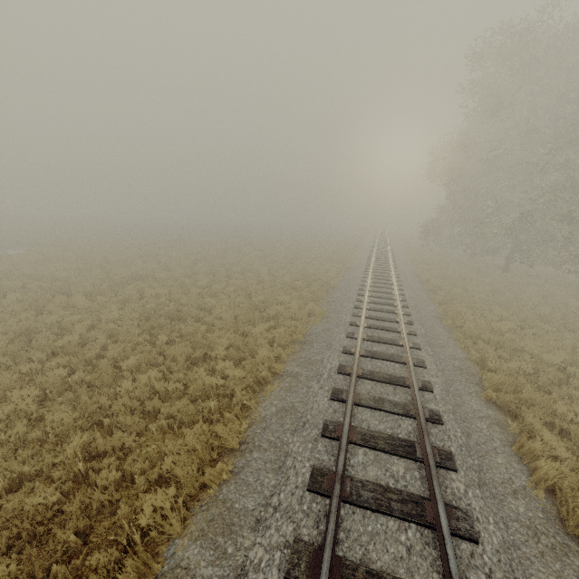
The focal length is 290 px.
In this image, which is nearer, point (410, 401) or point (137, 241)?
point (410, 401)

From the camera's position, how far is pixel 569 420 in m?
7.27

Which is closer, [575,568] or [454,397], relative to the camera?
[575,568]

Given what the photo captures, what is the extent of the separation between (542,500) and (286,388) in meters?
5.26

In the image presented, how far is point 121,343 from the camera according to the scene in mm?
9659

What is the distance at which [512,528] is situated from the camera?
4489mm

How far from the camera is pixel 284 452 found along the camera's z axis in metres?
5.65

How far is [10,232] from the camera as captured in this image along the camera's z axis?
33.2 metres

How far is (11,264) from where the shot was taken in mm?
20067

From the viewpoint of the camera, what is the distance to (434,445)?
582 cm

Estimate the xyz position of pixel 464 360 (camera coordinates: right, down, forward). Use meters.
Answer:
(5.84, 2.36, 9.69)

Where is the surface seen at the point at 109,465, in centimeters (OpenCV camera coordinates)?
(-349, 341, 562)

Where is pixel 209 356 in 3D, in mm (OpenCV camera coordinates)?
(-2685, 2264, 9773)

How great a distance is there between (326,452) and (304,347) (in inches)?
184

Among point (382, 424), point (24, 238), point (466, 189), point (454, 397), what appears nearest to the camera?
point (382, 424)

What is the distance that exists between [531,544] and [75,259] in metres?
27.3

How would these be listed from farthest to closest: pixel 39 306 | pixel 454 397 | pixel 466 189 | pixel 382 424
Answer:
pixel 466 189
pixel 39 306
pixel 454 397
pixel 382 424

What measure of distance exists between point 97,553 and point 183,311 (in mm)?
9987

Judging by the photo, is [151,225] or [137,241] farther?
[151,225]

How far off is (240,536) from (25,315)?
1231 centimetres

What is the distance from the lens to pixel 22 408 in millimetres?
6433
